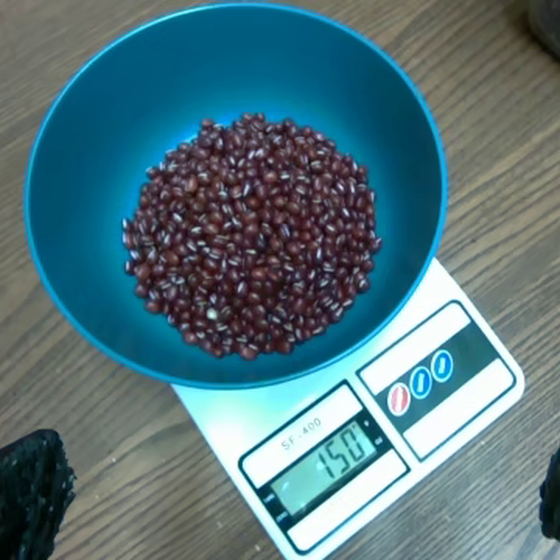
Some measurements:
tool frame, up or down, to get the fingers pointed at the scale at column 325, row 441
down

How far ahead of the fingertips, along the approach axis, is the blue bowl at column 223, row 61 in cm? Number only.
19.7

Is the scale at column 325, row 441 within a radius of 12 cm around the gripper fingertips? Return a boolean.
False

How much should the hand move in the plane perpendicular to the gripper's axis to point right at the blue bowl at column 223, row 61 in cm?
4.5 to the left, 6.0 up

